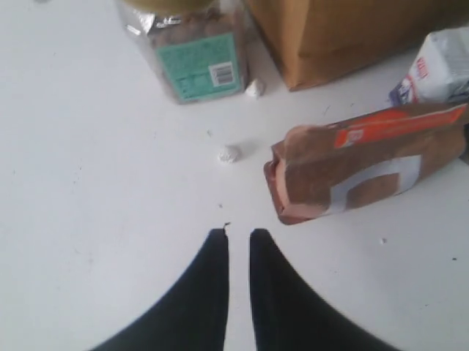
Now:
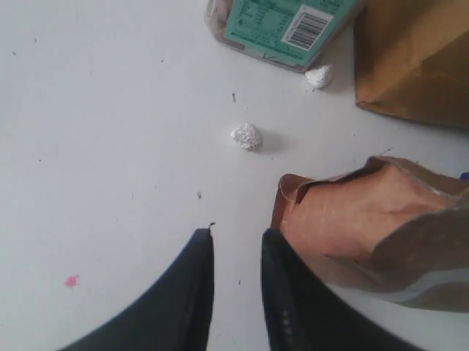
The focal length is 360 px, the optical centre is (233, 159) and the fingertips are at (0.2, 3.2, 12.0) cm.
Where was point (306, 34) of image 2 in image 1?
[225, 75]
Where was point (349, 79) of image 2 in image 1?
[277, 77]
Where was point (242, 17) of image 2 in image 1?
[183, 88]
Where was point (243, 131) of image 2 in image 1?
[224, 153]
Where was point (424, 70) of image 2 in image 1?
[303, 57]
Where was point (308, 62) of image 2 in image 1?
[241, 86]
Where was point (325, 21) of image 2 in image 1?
[229, 65]
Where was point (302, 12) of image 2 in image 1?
[212, 69]
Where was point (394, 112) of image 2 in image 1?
[316, 82]
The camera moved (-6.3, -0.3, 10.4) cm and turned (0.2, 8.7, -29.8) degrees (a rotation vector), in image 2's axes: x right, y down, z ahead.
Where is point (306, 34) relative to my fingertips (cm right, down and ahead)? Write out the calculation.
Same point in image 1: (225, 75)
Lens distortion: small
Without the rotation = (225, 75) rotated by (-0.2, -8.7, 29.8) degrees = (215, 69)
Parallax in x = 215 − 306 = -91 px
Pixels from centre = 215 − 233 = -18 px
Depth = (focal length × move right − pixels from centre × move ahead) / parallax = (360 × (-6.3) − (-18) × 10.4) / (-91) = (-2268 − (-187.2)) / (-91) = -2080.8 / (-91) = 22.9 cm
Right of the camera = (x − centre x) × depth / focal length = (306 − 233) × 22.9 / 360 = 4.6 cm
Down from the camera = (y − centre y) × depth / focal length = (34 − 159) × 22.9 / 360 = -8.0 cm
From the fingertips = (right, down, depth) − fingertips = (4.6, -8.0, 22.9) − (0.2, 3.2, 12.0) = (4.4, -11.2, 10.9) cm
Between the fingers? no
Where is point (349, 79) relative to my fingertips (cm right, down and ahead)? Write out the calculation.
Same point in image 1: (277, 77)
Lens distortion: small
Without the rotation = (277, 77) rotated by (-0.2, -8.7, 29.8) degrees = (259, 98)
Parallax in x = 259 − 349 = -90 px
Pixels from centre = 259 − 233 = 26 px
Depth = (focal length × move right − pixels from centre × move ahead) / parallax = (360 × (-6.3) − 26 × 10.4) / (-90) = (-2268 − 270.4) / (-90) = -2538.4 / (-90) = 28.2 cm
Right of the camera = (x − centre x) × depth / focal length = (349 − 233) × 28.2 / 360 = 9.1 cm
Down from the camera = (y − centre y) × depth / focal length = (79 − 159) × 28.2 / 360 = -6.3 cm
From the fingertips = (right, down, depth) − fingertips = (9.1, -6.3, 28.2) − (0.2, 3.2, 12.0) = (8.9, -9.5, 16.2) cm
Between the fingers? no
